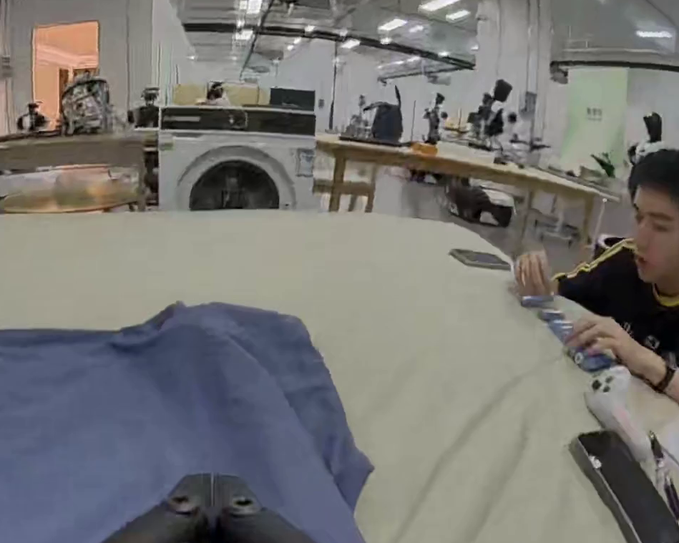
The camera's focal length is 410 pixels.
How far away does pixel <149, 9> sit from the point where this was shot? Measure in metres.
roughly 4.920 m
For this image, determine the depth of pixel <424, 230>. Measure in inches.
roughly 43.0 in
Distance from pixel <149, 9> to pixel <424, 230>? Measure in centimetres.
roughly 618.4 cm
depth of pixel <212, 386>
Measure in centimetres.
roughly 34.3 cm
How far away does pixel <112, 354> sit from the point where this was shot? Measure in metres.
roughly 0.378 m
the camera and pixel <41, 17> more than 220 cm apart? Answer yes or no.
yes
